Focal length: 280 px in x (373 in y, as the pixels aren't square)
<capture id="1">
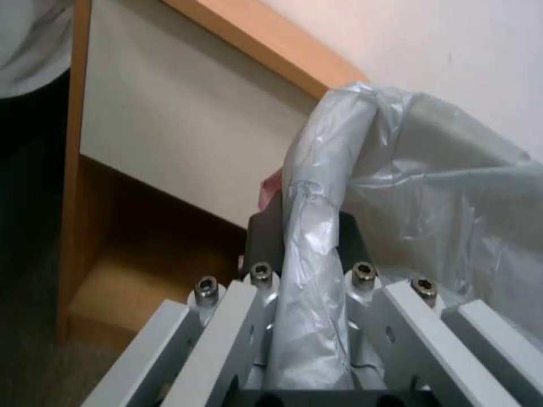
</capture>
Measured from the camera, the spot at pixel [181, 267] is 21.1 in away.
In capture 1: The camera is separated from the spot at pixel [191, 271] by 21.2 in.
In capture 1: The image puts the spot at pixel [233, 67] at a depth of 9.8 in.
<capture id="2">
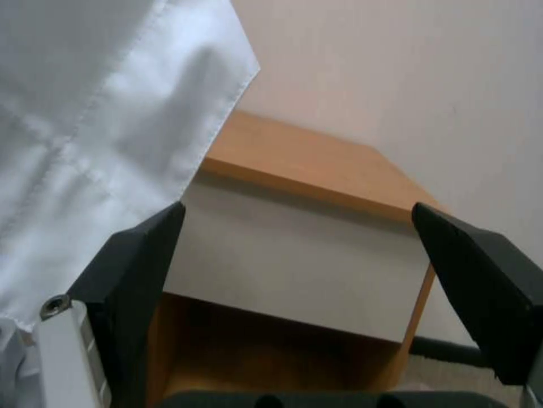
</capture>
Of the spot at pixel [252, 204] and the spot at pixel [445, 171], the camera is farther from the spot at pixel [445, 171].
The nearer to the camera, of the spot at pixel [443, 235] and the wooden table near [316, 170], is the spot at pixel [443, 235].
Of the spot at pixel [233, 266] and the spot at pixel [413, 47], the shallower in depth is the spot at pixel [233, 266].
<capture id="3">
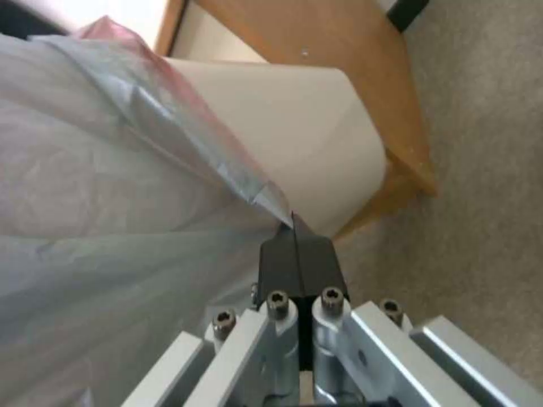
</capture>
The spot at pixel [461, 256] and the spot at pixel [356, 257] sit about 7.6 in from each other.
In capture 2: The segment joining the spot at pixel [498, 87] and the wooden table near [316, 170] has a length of 21.9 in.
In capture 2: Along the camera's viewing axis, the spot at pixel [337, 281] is 14.5 in out.
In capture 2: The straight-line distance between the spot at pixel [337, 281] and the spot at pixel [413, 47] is 18.4 in.
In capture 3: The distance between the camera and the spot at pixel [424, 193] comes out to 19.0 in.
